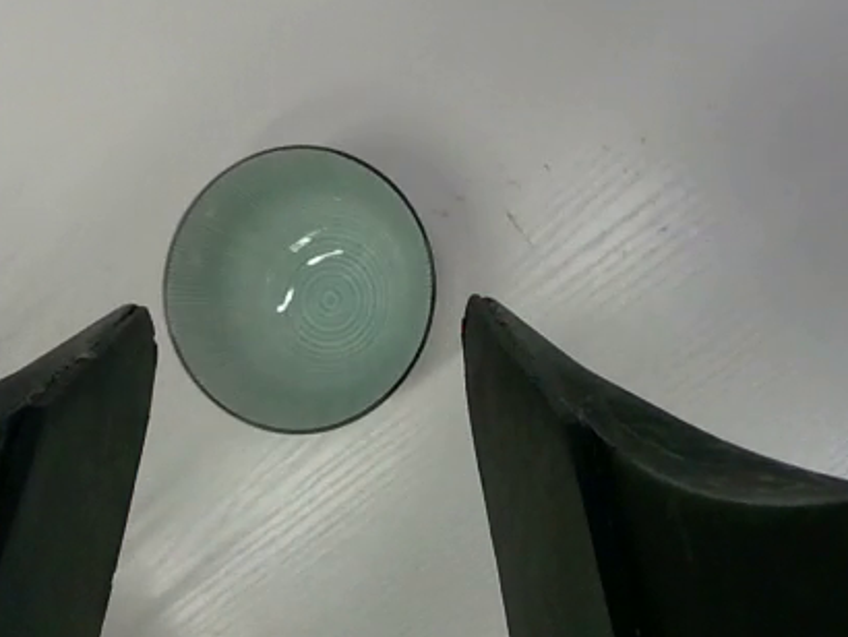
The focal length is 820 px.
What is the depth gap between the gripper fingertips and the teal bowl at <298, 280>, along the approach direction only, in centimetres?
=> The teal bowl at <298, 280>: 13.3 centimetres.
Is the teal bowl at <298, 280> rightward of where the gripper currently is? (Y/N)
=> N
